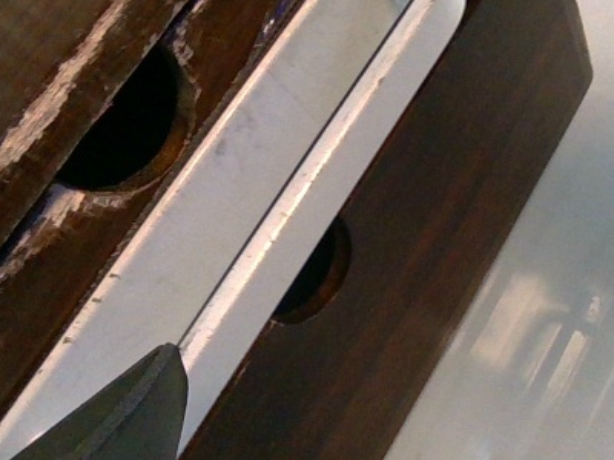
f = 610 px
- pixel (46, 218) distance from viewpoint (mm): 138
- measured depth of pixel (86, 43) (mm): 134
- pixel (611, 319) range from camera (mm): 252
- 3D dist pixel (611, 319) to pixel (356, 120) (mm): 173
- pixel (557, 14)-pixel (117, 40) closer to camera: pixel (117, 40)
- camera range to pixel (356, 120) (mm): 144
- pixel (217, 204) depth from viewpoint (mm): 156
